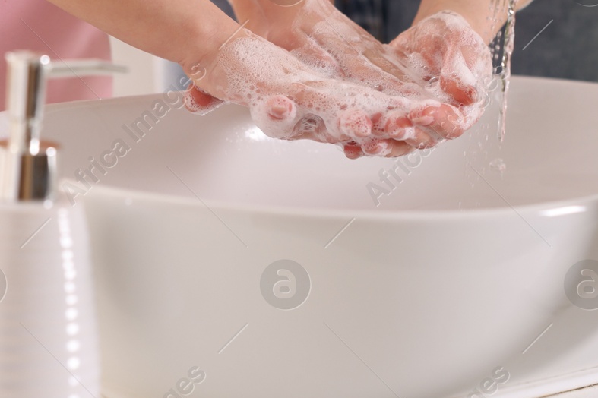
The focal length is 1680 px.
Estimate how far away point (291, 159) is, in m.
1.005
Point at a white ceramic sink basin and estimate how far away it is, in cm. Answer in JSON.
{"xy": [393, 259], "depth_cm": 71.0}
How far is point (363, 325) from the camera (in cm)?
72.0
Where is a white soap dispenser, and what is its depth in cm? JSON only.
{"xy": [14, 314], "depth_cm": 65.7}
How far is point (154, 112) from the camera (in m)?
0.966
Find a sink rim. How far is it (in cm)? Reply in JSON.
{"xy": [378, 216], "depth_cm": 70.6}
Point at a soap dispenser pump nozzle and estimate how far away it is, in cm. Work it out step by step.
Pixel: (24, 125)
Edges: (9, 200), (54, 60)
Span in the image = √((54 − 9)² + (200 − 60)²) = 147 px
Actual span ≈ 5.8 cm
Distance from the camera = focal length × actual span ÷ span in the image = 1680 × 5.8 ÷ 147 = 66.3 cm
